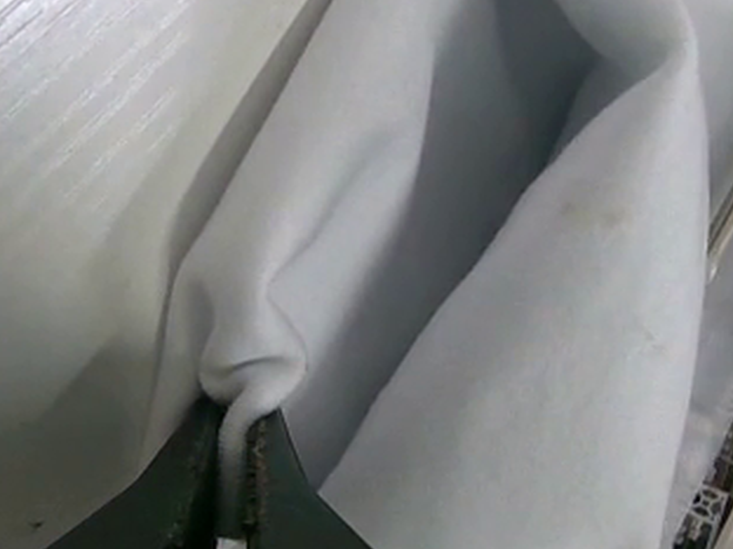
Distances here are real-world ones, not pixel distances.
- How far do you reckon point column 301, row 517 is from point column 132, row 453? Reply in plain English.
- Close to 0.057 metres.
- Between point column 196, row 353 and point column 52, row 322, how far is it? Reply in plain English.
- Approximately 0.024 metres.
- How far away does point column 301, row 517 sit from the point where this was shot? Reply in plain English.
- Looks like 0.094 metres.
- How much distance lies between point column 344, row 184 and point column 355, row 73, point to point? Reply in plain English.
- Approximately 0.017 metres.
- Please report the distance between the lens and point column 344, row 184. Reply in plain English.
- It's roughly 0.148 metres from the lens.
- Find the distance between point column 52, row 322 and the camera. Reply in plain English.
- I'd say 0.118 metres.
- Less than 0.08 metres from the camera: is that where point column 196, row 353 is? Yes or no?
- no
